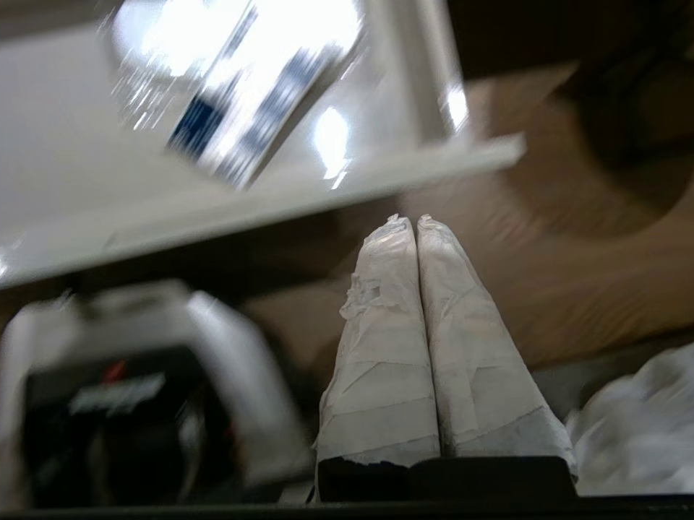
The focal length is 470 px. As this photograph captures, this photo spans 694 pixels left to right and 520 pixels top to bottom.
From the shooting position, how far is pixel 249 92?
1.685 ft

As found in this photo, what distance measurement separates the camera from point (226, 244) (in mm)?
971

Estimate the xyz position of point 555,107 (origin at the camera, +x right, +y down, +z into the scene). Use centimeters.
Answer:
(44.7, -32.5, 97.1)

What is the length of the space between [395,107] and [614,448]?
0.56 metres

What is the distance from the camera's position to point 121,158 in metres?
0.57

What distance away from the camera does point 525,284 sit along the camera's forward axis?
3.284 ft

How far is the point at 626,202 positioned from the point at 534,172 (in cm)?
23.0

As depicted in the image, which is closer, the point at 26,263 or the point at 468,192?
the point at 26,263

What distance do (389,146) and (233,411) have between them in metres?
0.46

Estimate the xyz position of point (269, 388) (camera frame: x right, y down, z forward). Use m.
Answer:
(-0.119, 0.199, 0.724)

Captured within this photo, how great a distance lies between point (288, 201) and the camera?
1.230 ft

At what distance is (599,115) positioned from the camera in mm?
979

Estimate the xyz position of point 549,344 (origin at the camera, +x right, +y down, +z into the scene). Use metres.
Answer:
(0.454, 0.191, 1.016)

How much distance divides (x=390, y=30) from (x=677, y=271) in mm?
897

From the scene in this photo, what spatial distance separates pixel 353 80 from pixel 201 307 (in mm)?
407

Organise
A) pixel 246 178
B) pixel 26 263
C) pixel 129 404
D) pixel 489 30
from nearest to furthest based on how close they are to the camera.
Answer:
1. pixel 26 263
2. pixel 246 178
3. pixel 129 404
4. pixel 489 30

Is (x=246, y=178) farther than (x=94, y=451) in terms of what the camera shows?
No

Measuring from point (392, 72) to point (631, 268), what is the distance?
780mm

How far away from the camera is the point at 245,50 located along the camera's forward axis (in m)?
0.50

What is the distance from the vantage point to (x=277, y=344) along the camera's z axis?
2.554 feet

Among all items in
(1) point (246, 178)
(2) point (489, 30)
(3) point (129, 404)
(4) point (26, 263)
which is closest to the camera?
(4) point (26, 263)

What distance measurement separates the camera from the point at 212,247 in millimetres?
969

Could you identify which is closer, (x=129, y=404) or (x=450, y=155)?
(x=450, y=155)
